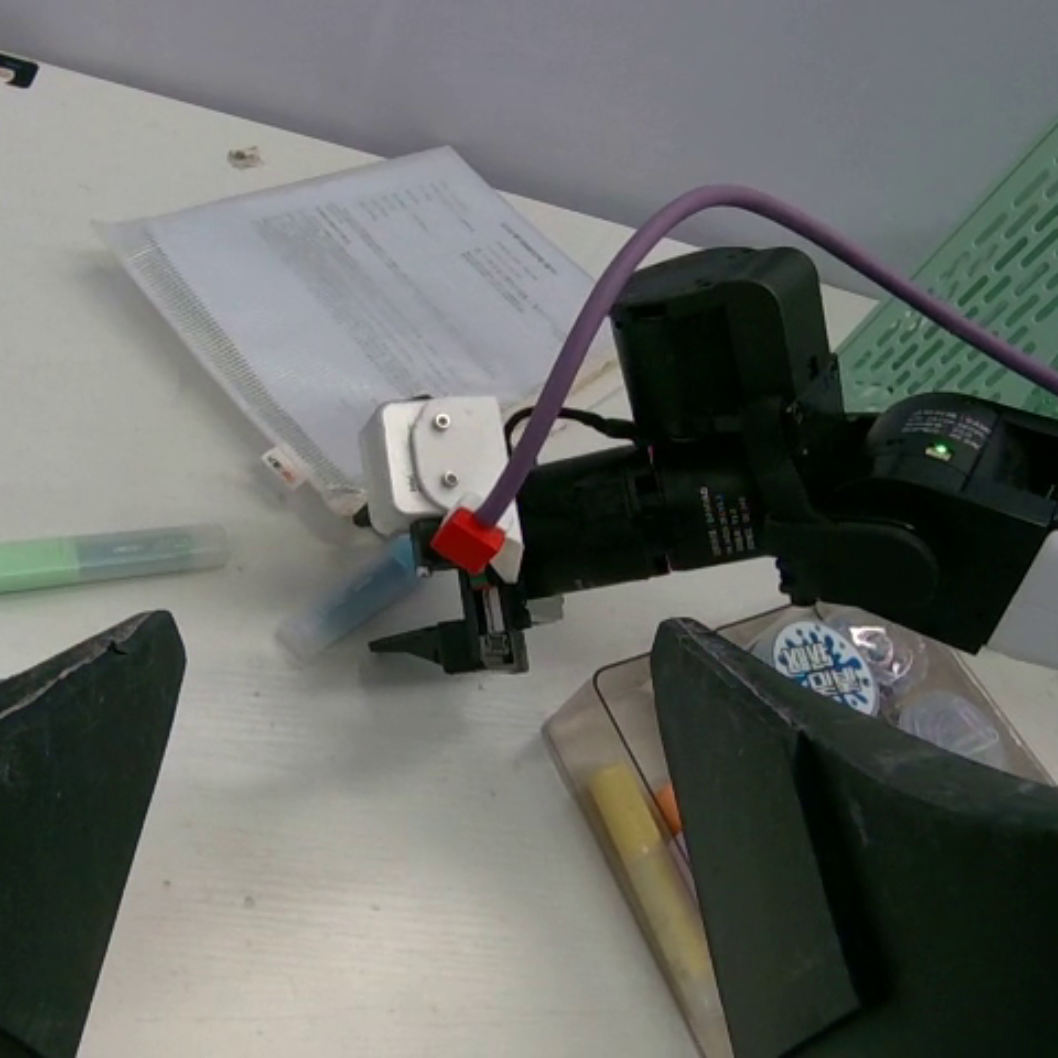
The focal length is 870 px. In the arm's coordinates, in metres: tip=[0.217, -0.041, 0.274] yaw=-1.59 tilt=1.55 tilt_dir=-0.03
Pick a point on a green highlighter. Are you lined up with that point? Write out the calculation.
Green highlighter: pixel (111, 556)
Where the gripper would land, going straight down: (218, 956)
Gap right in the picture ≈ -0.080 m
Gap up in the picture ≈ 0.165 m
Picture right, in the arm's axes = (cos(yaw), sin(yaw)) = (cos(-1.59), sin(-1.59)) = (-0.019, -1.000)
Picture up, in the arm's axes = (-sin(yaw), cos(yaw)) = (1.000, -0.019)
Move = gap right × picture right + gap up × picture up = -0.080 × (-0.019, -1.000) + 0.165 × (1.000, -0.019) = (0.167, 0.077) m
New position = tip + move = (0.217, -0.041) + (0.167, 0.077) = (0.384, 0.036) m
Distance to move = √(0.167² + 0.077²) = 0.184 m
Lined up (within 0.02 m)? 0.184 ≥ 0.02, so no
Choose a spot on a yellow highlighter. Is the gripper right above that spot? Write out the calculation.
Yellow highlighter: pixel (660, 891)
Where the gripper would land, going straight down: (218, 956)
Gap right in the picture ≈ 0.192 m
Gap up in the picture ≈ 0.037 m
Picture right, in the arm's axes = (cos(yaw), sin(yaw)) = (cos(-1.59), sin(-1.59)) = (-0.019, -1.000)
Picture up, in the arm's axes = (-sin(yaw), cos(yaw)) = (1.000, -0.019)
Move = gap right × picture right + gap up × picture up = 0.192 × (-0.019, -1.000) + 0.037 × (1.000, -0.019) = (0.033, -0.193) m
New position = tip + move = (0.217, -0.041) + (0.033, -0.193) = (0.250, -0.234) m
Distance to move = √(0.033² + (-0.193)²) = 0.196 m
Lined up (within 0.02 m)? 0.196 ≥ 0.02, so no
